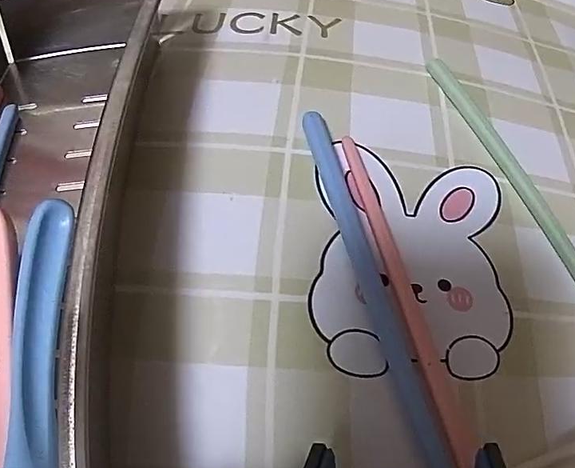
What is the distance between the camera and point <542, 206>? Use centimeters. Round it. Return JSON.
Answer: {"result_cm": 18}
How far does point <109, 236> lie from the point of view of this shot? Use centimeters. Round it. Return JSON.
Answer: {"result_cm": 15}
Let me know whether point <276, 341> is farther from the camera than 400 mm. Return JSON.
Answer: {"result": false}
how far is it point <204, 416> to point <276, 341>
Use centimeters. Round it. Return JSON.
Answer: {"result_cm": 3}
